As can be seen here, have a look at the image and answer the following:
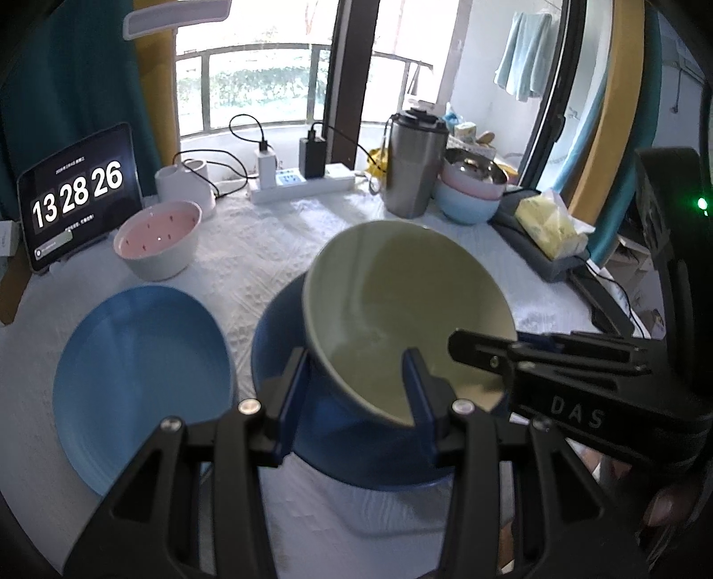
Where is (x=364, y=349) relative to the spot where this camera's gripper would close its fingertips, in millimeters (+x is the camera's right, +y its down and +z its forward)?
(6, 4, 38)

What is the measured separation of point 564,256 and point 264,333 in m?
0.445

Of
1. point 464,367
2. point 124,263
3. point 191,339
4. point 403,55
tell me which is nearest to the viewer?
point 464,367

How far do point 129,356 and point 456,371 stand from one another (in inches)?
10.85

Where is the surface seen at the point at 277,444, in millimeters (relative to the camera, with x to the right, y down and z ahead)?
(-22, 46, 68)

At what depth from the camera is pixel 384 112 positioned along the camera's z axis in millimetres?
1921

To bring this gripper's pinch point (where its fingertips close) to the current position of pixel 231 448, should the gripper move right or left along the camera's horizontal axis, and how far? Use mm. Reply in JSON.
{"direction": "left", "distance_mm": 32}

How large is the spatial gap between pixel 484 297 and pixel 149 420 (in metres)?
0.269

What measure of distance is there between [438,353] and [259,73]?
78.74 inches

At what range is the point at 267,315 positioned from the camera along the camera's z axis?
162mm

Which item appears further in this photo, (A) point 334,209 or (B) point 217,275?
(A) point 334,209

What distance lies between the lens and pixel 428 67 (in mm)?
1658

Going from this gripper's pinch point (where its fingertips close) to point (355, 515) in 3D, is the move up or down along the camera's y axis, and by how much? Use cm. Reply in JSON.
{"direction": "down", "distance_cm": 12.7}

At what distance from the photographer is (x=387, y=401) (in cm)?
14.7

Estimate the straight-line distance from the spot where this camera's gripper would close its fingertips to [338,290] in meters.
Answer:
0.046

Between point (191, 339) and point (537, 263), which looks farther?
point (537, 263)

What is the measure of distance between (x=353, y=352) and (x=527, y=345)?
0.329 ft

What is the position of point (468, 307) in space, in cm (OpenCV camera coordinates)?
(7.3, 1.3, 16.6)

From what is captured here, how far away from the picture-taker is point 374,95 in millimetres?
1785

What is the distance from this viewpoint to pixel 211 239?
0.333 meters

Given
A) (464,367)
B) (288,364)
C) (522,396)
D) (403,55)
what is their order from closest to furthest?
1. (522,396)
2. (288,364)
3. (464,367)
4. (403,55)

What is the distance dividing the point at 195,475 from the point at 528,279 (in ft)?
1.413

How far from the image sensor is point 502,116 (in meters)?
1.835

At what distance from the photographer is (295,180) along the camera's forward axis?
42.7cm

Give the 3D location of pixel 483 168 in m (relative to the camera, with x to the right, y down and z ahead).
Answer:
(0.221, -0.205, 0.400)

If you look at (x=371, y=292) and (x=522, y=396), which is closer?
(x=522, y=396)

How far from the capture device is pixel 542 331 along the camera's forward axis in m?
0.283
